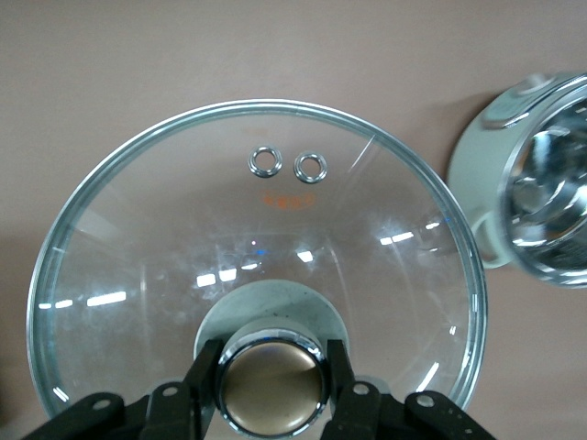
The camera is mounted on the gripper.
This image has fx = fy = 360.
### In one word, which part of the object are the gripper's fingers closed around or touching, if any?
Knob

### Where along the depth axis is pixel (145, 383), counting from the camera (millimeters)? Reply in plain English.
Roughly 193 millimeters.

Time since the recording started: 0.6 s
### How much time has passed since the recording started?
0.6 s

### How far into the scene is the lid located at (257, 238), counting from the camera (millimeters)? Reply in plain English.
Roughly 187 millimeters from the viewpoint.

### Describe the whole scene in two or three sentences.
A large round, see-through glass lid with a metallic-topped knob fills most of the view, with black gripper fingers at the bottom on either side of the knob. At the right edge is part of a pale green round container with a shiny, reflective face. Both are in front of a plain beige-pink surface, and bright lights reflect off the glass.

